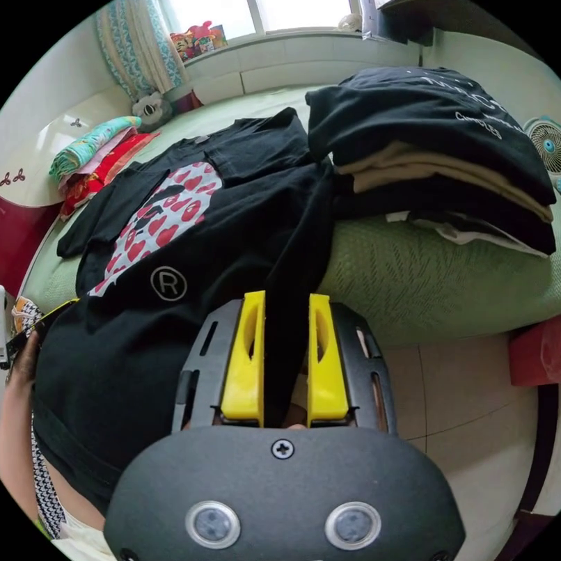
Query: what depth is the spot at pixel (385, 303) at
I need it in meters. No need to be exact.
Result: 0.16m
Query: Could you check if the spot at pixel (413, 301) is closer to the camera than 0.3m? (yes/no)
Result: yes
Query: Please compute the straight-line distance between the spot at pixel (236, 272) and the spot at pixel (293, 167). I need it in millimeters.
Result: 166mm
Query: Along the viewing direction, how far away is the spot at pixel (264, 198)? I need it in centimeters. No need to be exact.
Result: 18cm
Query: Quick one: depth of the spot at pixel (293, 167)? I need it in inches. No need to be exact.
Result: 9in
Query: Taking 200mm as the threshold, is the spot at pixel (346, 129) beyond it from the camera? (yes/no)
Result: no
